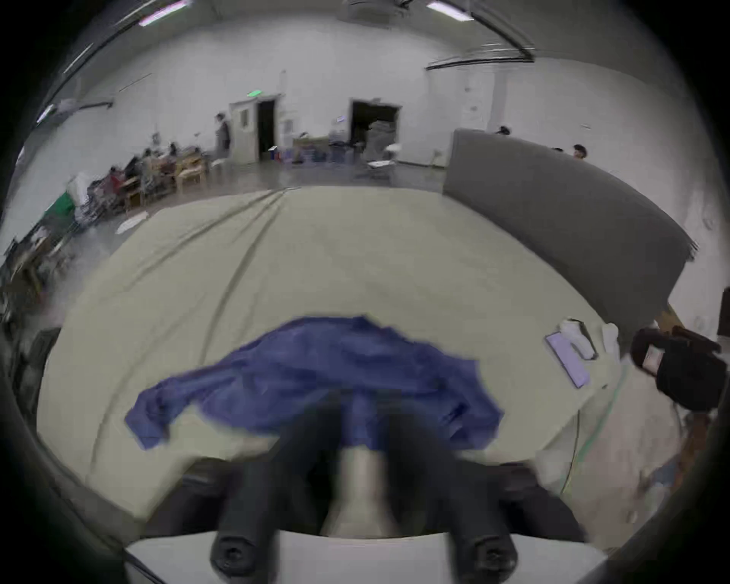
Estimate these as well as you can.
(1) closer one? pixel (294, 126) / pixel (286, 271)
Solution: Pixel (286, 271).
(2) What distance is pixel (290, 282) from the camera at? Give it in cm.
Solution: 49.2 centimetres.
(3) Determine whether pixel (422, 133) is located at a distance greater than 1000 centimetres from the camera.
Solution: No.
(4) distance camera pixel (235, 331)
Give it in cm.
Solution: 36.5 centimetres.
(5) Depth to pixel (549, 216), please. Give it in cm.
Solution: 70.2 centimetres.
(6) How far does pixel (421, 111) lie from the point of view of this shot? Give it in cm.
Solution: 538.5 centimetres.
